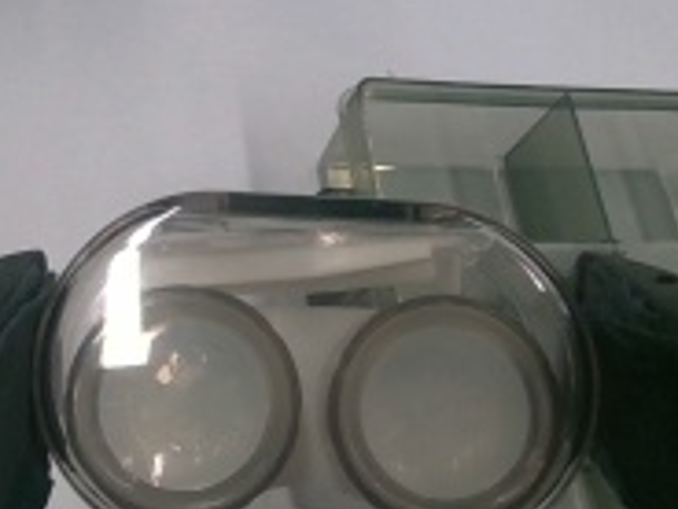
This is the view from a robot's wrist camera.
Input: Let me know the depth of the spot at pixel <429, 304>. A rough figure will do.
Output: 3 in.
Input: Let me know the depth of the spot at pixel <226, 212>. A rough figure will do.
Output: 3 in.
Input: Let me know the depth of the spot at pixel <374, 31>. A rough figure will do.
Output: 11 in.
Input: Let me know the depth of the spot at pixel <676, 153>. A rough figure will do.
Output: 11 in.
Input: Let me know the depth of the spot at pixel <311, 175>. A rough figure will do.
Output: 10 in.
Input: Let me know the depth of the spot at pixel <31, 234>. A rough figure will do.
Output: 8 in.
